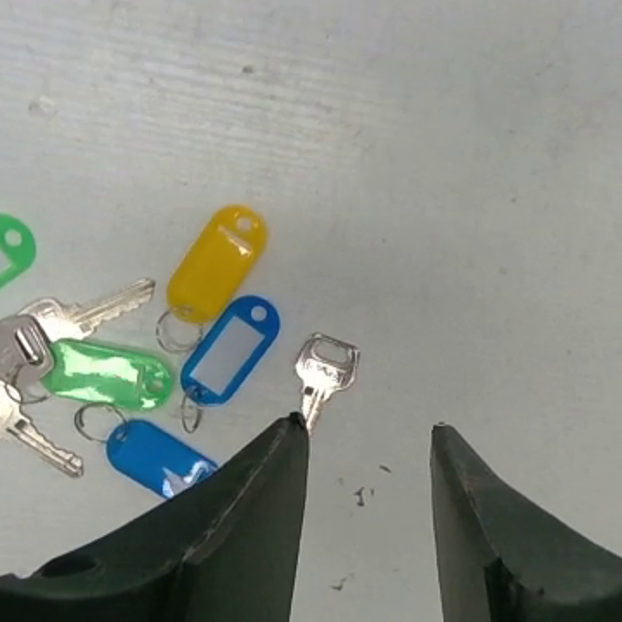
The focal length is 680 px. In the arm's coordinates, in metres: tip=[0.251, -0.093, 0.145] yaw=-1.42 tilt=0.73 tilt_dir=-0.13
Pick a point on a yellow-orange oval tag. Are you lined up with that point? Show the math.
Yellow-orange oval tag: at (220, 259)
Where the gripper would land if lowered straight down: (304, 340)
Gap right in the picture ≈ -0.031 m
Gap up in the picture ≈ 0.032 m
Picture right, in the arm's axes = (cos(yaw), sin(yaw)) = (cos(-1.42), sin(-1.42)) = (0.150, -0.989)
Picture up, in the arm's axes = (-sin(yaw), cos(yaw)) = (0.989, 0.150)
Move = gap right * picture right + gap up * picture up = -0.031 * (0.150, -0.989) + 0.032 * (0.989, 0.150) = (0.027, 0.035) m
Goal = tip + move = (0.251, -0.093) + (0.027, 0.035) = (0.278, -0.058) m
Distance to move = sqrt(0.027^2 + 0.035^2) = 0.044 m
Lined up (within 0.02 m)? 0.044 >= 0.02, so no
